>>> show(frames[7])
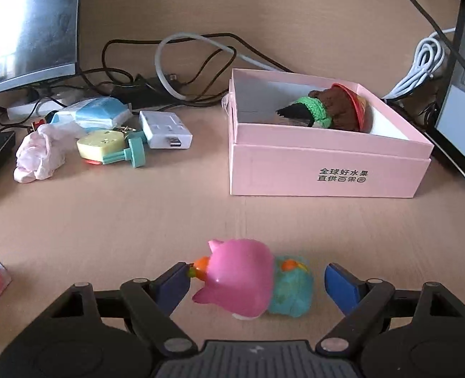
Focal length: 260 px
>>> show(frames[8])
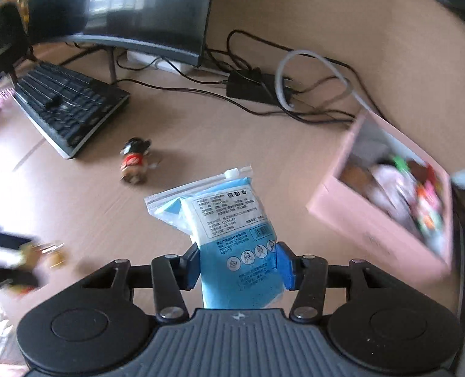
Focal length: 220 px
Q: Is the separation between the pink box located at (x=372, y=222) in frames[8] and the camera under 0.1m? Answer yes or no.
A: no
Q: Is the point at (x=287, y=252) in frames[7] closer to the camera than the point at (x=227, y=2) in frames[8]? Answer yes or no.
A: yes
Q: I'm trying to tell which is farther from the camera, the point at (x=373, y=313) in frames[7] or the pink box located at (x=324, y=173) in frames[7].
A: the pink box located at (x=324, y=173) in frames[7]
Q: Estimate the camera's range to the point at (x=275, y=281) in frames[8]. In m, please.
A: 0.133m
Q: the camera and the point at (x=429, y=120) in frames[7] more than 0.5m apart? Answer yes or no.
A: no
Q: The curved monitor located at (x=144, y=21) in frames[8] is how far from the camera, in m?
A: 0.254m
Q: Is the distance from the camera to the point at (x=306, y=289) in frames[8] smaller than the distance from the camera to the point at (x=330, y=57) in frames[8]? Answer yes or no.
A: yes
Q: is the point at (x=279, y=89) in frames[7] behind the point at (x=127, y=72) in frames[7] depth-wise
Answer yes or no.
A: no
